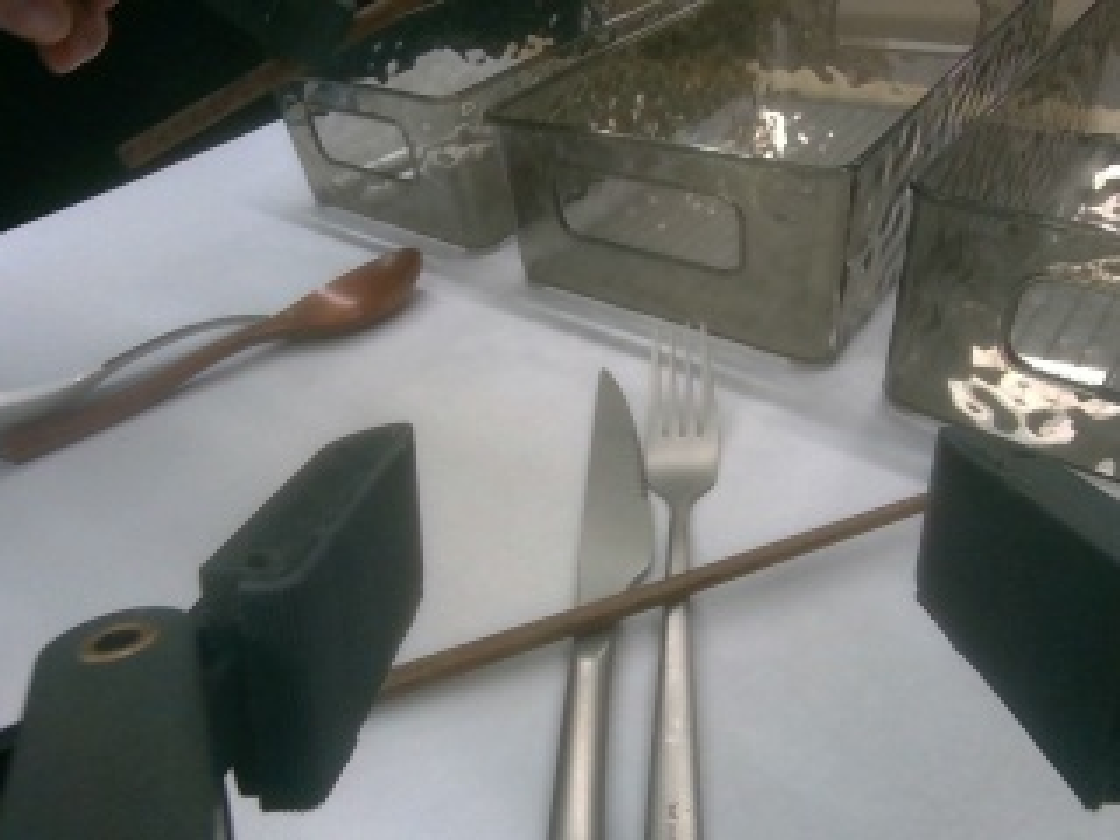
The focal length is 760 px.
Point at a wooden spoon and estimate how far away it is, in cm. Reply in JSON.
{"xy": [362, 295], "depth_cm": 33.1}
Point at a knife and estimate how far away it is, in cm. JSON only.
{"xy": [614, 554], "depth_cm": 22.1}
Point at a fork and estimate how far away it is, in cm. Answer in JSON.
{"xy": [680, 446], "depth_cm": 25.4}
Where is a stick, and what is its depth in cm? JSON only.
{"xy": [582, 621], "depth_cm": 19.8}
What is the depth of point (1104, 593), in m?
0.068
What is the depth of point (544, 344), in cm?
31.2
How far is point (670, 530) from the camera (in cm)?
22.7
